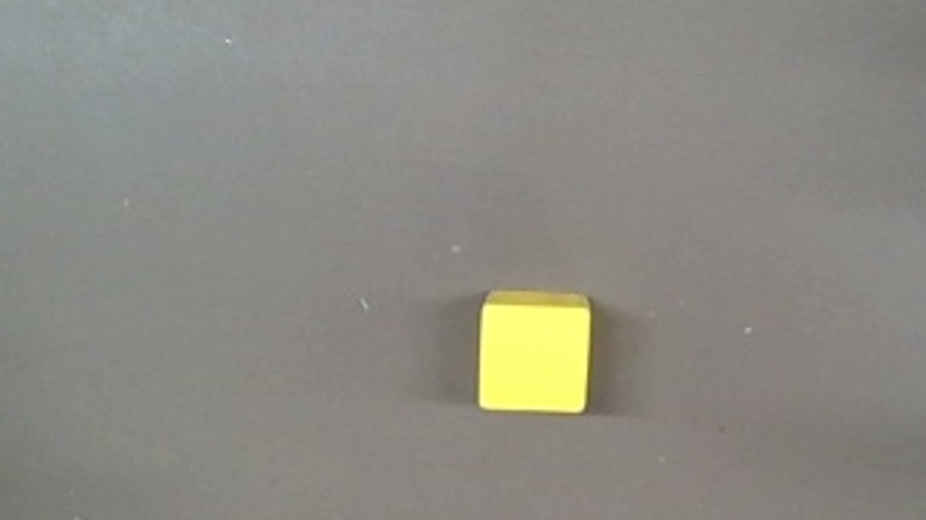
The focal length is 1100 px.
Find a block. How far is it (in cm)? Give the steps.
Position in the image: (532, 351)
Opposite edges: (537, 292), (537, 414)
Size in pixels = 414 - 292 = 122 px
Physical size ~ 5.6 cm
Depth = focal length * physical size / size in pixels = 1100 * 5.6 / 122 = 50.5 cm
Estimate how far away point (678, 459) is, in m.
0.561
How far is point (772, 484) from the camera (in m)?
0.563
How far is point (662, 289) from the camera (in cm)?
54.6
